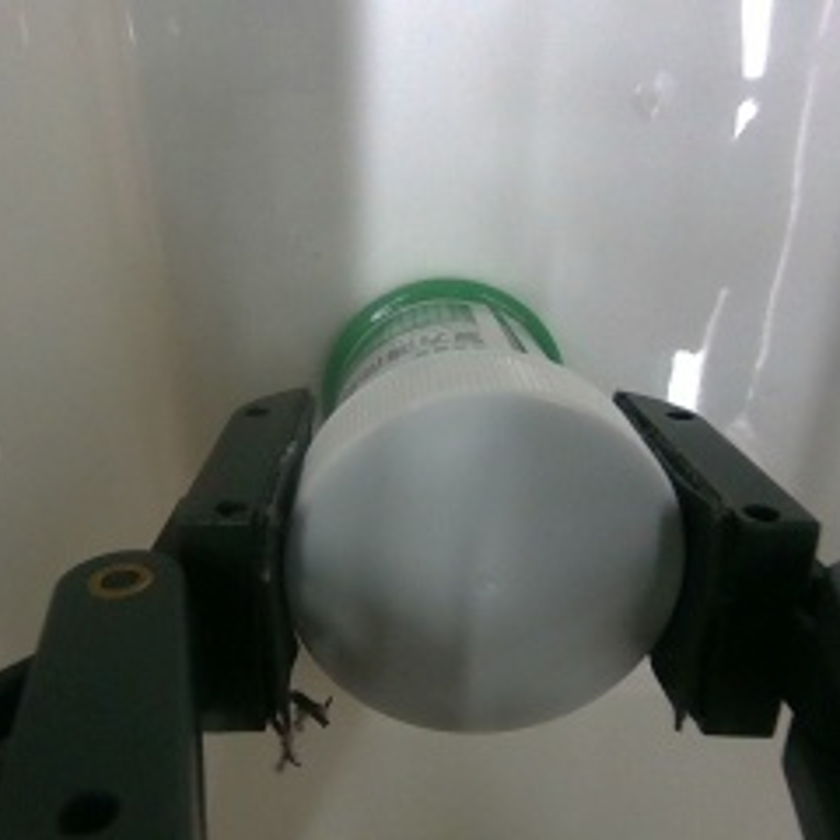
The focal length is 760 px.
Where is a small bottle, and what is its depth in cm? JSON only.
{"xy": [484, 540], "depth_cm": 7.5}
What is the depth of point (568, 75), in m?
0.110
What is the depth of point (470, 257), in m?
0.121
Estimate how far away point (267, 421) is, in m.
0.094
